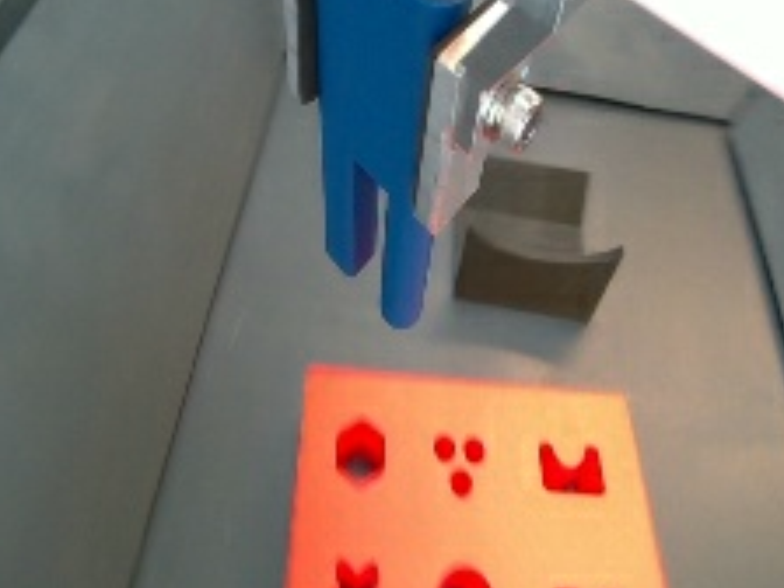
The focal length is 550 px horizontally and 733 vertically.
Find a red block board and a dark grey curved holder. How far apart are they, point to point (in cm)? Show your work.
Red block board: pixel (418, 498), depth ~ 35.5 cm
Dark grey curved holder: pixel (523, 229), depth ~ 51.6 cm
Offset across the image ~ 18.0 cm
Depth offset = 51.6 - 35.5 = 16.1 cm
Distance = sqrt(offset across the image**2 + depth offset**2) = sqrt(18.0**2 + 16.1**2) = 24.1 cm
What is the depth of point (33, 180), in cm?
37.7
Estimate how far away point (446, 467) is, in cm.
36.5
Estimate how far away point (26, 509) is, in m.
0.329
